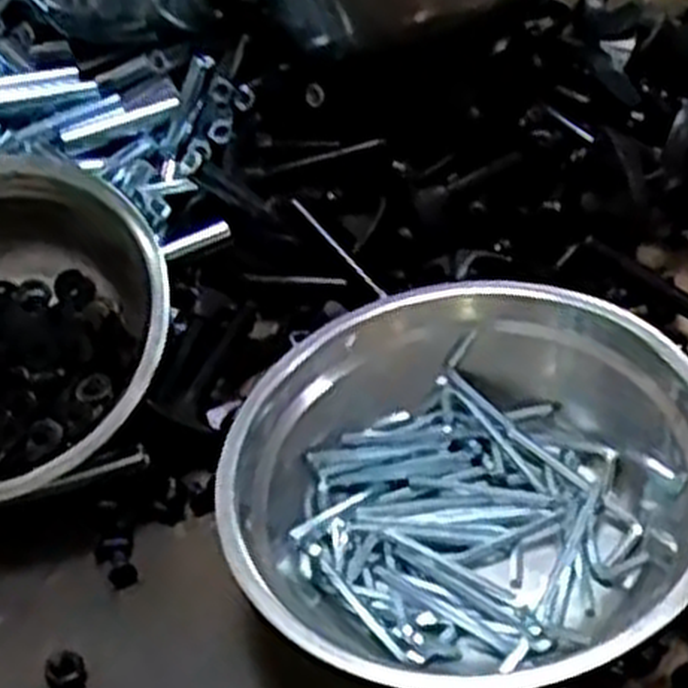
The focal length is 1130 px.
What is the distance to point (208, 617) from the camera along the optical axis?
0.511m

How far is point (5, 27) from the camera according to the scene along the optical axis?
2.614 ft

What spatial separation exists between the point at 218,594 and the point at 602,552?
0.173 meters

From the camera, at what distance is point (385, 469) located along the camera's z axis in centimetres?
54.9

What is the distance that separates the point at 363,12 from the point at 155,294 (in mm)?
234

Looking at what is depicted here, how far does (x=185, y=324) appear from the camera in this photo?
0.634 m

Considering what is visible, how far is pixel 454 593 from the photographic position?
50.6cm

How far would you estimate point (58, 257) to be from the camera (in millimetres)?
634

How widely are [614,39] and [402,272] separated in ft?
0.658

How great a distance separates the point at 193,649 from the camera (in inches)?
19.74

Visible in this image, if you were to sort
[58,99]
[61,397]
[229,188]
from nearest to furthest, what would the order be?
[61,397], [229,188], [58,99]

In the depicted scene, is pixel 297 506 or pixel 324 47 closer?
pixel 297 506

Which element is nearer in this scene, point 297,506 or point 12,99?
point 297,506

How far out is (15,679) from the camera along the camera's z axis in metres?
0.503

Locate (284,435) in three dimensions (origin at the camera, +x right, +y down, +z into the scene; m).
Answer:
(-0.028, 0.043, 0.529)

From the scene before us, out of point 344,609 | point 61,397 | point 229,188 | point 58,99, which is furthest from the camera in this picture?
point 58,99

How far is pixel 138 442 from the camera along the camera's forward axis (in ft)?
1.841

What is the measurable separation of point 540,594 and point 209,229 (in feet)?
0.916

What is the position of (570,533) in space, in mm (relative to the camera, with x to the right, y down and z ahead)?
(102, 85, 510)

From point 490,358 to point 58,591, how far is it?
0.235m

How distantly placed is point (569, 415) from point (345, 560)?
0.133 m

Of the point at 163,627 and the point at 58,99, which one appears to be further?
the point at 58,99

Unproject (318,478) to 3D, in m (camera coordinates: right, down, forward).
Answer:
(-0.012, 0.064, 0.541)
